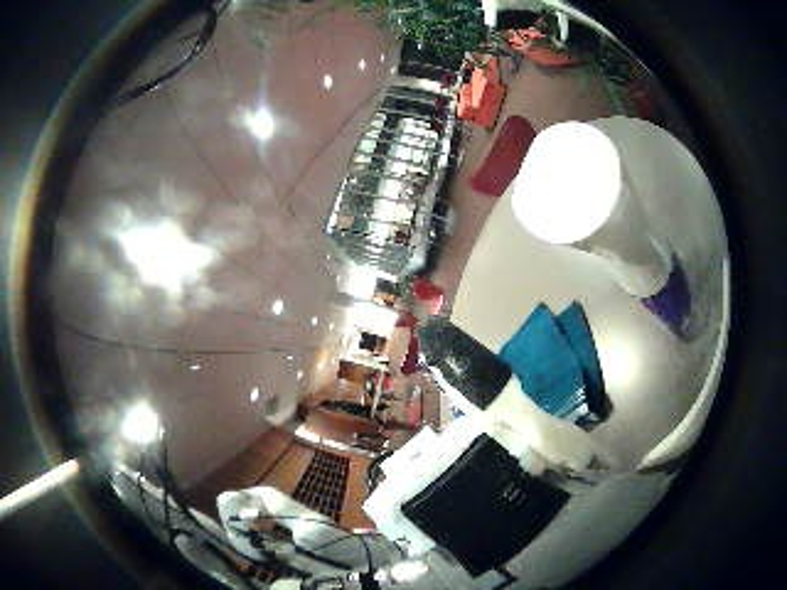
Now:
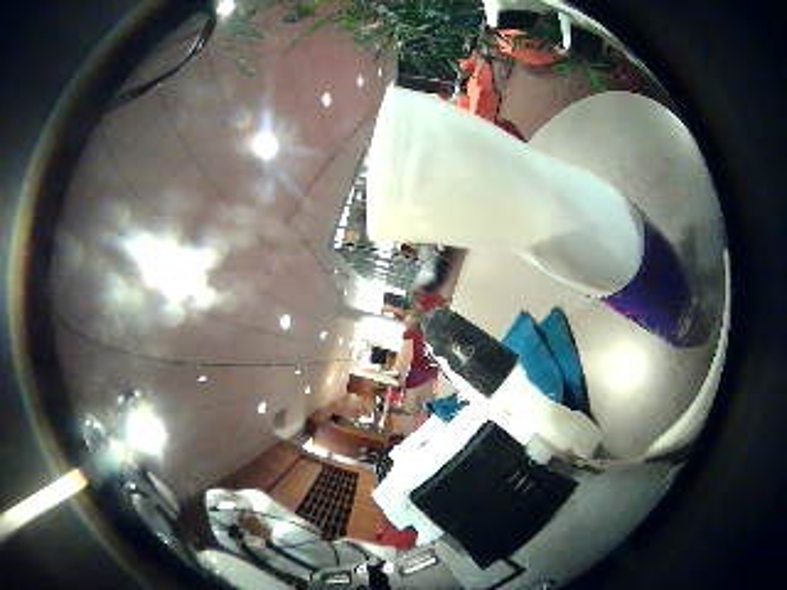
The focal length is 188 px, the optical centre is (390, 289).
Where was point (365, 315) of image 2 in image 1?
[355, 301]
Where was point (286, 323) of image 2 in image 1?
[278, 309]
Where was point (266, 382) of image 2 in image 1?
[259, 370]
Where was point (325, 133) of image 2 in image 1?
[325, 115]
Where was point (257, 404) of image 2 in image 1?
[249, 392]
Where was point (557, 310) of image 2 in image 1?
[574, 303]
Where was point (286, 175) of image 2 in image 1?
[281, 157]
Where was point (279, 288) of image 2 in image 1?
[271, 274]
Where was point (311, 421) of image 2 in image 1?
[302, 407]
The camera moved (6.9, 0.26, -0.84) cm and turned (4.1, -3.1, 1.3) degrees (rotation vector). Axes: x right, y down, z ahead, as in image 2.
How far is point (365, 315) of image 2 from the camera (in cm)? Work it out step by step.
In image 1: (355, 301)
Lens distortion: small
Without the rotation = (355, 301) rotated by (-4.1, 3.1, -1.3) degrees = (366, 315)
Shift in x = 366 - 365 = 1 px, too small to triangulate
Depth by eye ~ 580.5 cm
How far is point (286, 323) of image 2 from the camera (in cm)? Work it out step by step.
In image 1: (278, 309)
Lens distortion: too large to triangulate
Depth by eye ~ 335.4 cm
